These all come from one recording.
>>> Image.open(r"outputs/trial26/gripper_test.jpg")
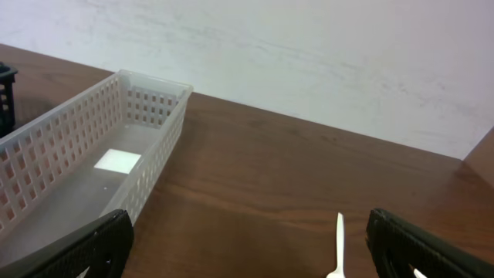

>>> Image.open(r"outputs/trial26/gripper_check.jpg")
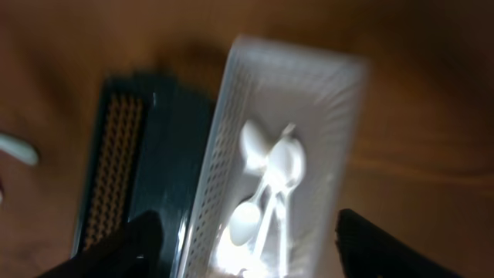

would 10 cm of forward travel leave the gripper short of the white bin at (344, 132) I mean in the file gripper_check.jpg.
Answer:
Yes
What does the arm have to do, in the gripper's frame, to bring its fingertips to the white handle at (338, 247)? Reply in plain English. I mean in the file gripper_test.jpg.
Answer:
Approximately 11.7 cm to the right, 18.4 cm down and 15.7 cm forward.
